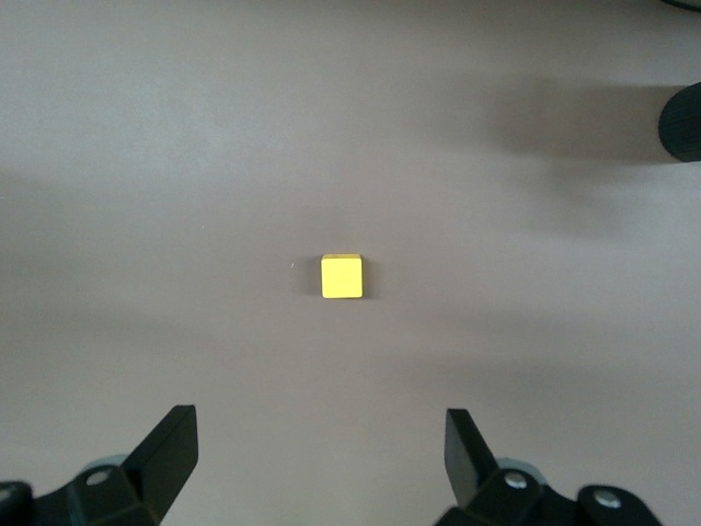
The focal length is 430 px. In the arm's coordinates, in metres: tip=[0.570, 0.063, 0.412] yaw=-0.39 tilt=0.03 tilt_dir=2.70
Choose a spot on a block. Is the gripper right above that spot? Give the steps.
Block: pixel (341, 277)
Spot straight below the gripper: (350, 278)
Gap right in the picture ~ -0.012 m
Gap up in the picture ~ 0.002 m
Picture right, in the arm's axes = (cos(yaw), sin(yaw)) = (cos(-0.39), sin(-0.39)) = (0.925, -0.380)
Picture up, in the arm's axes = (-sin(yaw), cos(yaw)) = (0.380, 0.925)
Move = gap right * picture right + gap up * picture up = -0.012 * (0.925, -0.380) + 0.002 * (0.380, 0.925) = (-0.010, 0.006) m
New position = tip + move = (0.570, 0.063) + (-0.010, 0.006) = (0.560, 0.069) m
Length of the move = sqrt((-0.010)**2 + 0.006**2) = 0.012 m
Lined up (within 0.02 m)? 0.012 < 0.02, so yes
